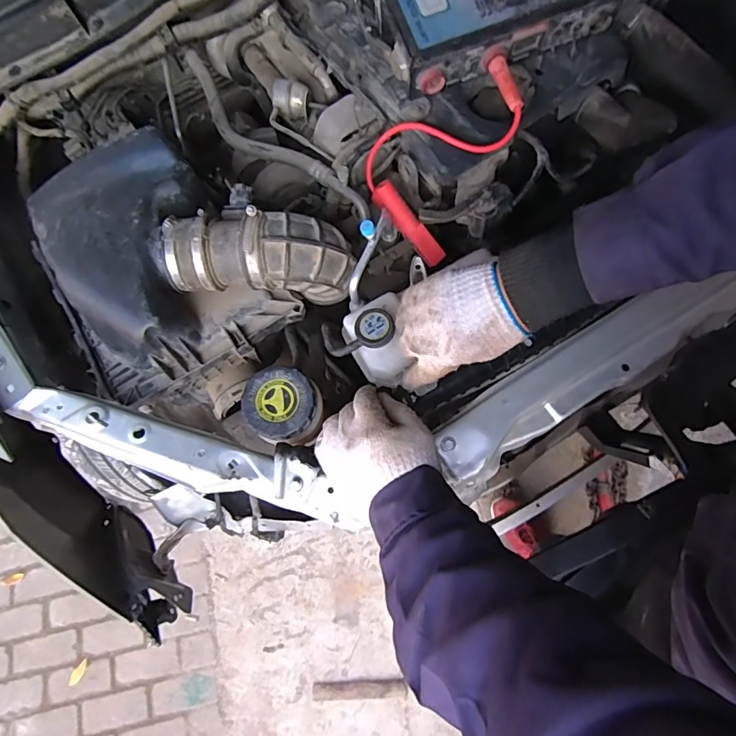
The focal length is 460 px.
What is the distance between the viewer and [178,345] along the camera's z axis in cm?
57.2

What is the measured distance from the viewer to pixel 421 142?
61.8 cm

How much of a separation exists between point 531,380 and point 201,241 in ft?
1.36

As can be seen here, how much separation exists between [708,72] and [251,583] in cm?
159.2

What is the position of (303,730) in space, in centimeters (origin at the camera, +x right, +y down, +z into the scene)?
(-18.3, 102.7, 130.1)

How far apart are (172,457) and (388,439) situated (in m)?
0.25

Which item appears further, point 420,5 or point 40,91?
point 40,91

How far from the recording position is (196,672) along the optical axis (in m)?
1.39

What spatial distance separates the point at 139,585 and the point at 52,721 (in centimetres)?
118.8

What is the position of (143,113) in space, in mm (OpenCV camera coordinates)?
(-413, -469, 847)

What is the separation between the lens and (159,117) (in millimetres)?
856

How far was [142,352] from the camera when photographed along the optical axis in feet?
1.81

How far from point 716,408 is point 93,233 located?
82.0 cm

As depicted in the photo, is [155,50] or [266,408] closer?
[266,408]

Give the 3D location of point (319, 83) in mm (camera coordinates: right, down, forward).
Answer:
(-76, -448, 724)

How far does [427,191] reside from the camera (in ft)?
2.23

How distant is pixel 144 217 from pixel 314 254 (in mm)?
208

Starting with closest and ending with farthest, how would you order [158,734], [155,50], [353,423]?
[353,423] < [155,50] < [158,734]

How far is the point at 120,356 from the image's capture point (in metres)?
0.60

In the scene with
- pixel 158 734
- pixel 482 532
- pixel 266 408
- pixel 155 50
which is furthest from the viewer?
pixel 158 734

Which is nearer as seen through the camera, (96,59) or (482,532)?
(482,532)

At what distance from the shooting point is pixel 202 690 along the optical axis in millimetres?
1377

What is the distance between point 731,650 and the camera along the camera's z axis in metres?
0.34
